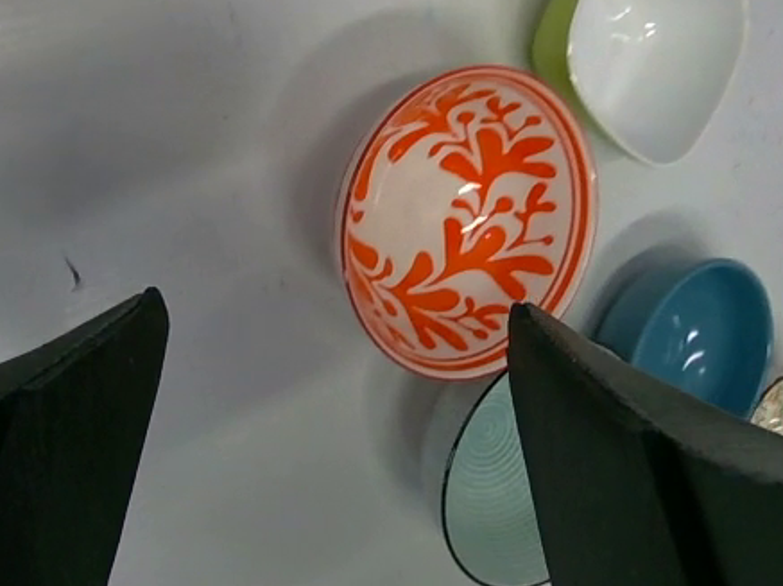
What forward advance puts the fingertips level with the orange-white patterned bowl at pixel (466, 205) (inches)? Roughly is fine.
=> 5 in.
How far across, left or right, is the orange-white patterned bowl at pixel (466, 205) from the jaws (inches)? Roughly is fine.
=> Right: 2 in.
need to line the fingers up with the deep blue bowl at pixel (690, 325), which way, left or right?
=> Right.
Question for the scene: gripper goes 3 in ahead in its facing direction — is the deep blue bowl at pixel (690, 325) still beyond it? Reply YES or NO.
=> YES.
